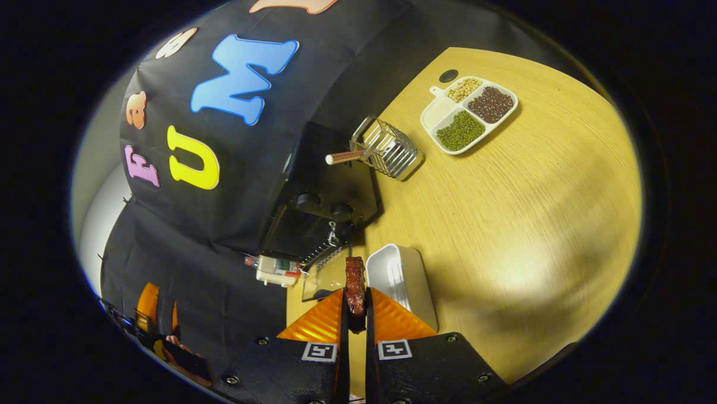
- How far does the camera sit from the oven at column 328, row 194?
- Depth: 0.298 meters.
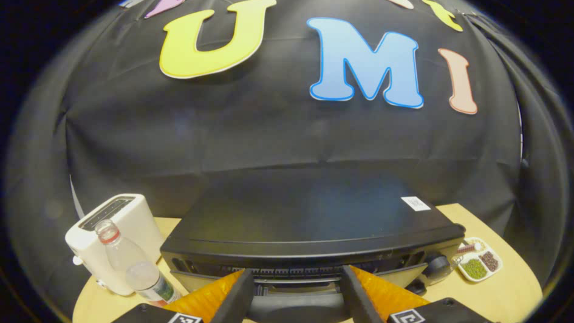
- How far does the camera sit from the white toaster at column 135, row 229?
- Depth: 0.292 meters.
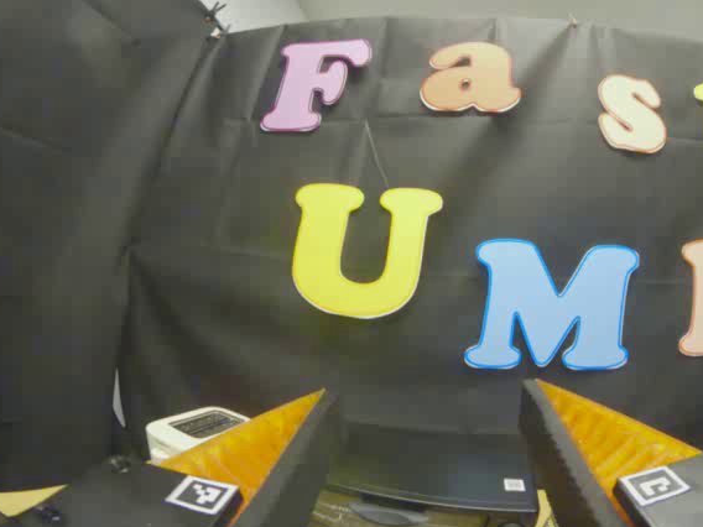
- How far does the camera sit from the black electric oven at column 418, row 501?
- Depth: 0.451 meters.
